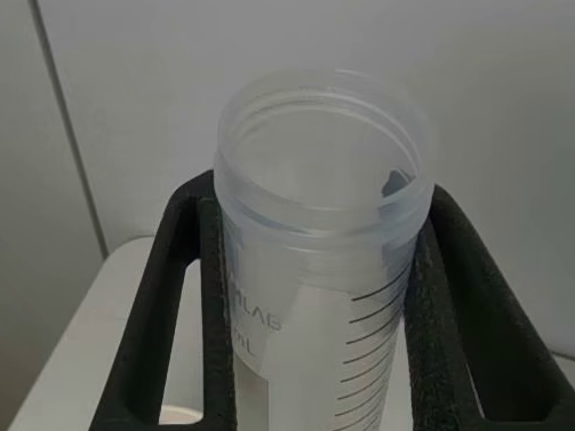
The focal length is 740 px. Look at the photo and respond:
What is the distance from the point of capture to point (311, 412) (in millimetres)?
132

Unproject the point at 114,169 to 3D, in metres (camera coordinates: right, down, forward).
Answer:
(-0.100, -0.026, 0.423)

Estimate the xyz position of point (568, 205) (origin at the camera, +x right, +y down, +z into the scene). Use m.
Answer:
(0.125, -0.005, 0.335)

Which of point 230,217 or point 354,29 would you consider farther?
point 354,29

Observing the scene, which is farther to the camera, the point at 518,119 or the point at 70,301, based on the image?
the point at 70,301

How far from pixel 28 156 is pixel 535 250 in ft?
0.97

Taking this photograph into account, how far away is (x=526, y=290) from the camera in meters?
0.40

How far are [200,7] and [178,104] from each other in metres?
0.07

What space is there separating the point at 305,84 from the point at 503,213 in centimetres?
24.9

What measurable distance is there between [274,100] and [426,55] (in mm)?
183

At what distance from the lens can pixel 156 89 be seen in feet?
1.17

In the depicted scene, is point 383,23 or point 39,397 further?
point 39,397

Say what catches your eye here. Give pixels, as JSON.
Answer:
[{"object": "clear plastic test tube", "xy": [319, 292]}]

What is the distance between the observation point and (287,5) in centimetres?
29.4

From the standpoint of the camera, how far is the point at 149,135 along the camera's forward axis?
0.39m

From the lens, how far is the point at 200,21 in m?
0.31

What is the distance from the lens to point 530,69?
283mm

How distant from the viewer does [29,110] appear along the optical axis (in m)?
0.41
